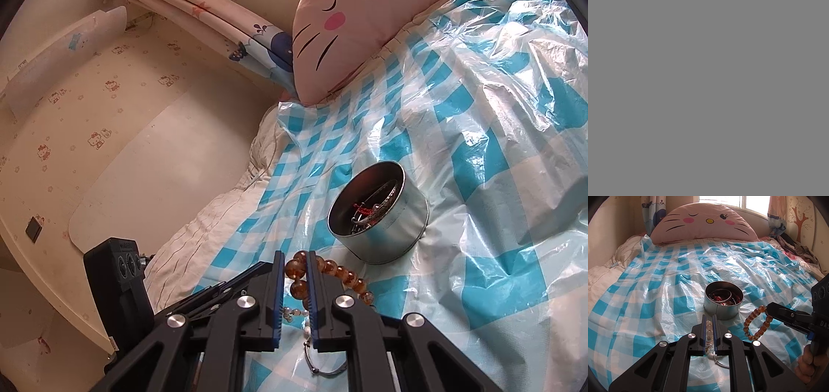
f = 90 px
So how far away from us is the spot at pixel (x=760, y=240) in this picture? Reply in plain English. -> Its depth is about 90.1 cm.
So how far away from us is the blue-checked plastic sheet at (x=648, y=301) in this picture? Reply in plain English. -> Its depth is about 24.0 cm.
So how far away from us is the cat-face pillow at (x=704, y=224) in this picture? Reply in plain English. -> Its depth is about 67.7 cm.
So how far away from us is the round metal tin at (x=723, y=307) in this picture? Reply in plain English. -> Its depth is about 19.2 cm.
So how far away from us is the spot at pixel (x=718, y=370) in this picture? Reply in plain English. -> Its depth is about 11.4 cm.
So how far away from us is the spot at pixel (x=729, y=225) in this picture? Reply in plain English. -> Its depth is about 68.9 cm.
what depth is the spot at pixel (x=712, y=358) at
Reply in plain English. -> It's roughly 13.9 cm from the lens.
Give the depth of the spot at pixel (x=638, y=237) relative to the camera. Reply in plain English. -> Maybe 53.6 cm.
